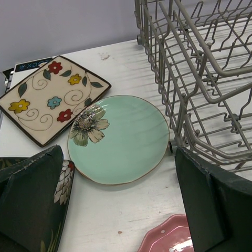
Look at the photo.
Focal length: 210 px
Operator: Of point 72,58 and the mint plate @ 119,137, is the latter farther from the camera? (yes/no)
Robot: no
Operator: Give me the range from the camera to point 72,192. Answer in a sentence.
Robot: I'd estimate 36.7 centimeters.
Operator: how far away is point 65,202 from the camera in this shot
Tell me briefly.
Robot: Around 34.5 centimeters.
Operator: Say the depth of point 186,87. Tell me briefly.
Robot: Around 46.0 centimeters.
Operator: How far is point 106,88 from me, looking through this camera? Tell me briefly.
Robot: 48.8 centimeters or so.
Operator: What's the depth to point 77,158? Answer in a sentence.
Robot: It's roughly 39.3 centimeters from the lens.
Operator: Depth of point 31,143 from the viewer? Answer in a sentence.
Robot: Point 31,143 sits about 44.0 centimeters away.
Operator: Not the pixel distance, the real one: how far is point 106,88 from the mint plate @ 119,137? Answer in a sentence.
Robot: They're about 13.9 centimeters apart.
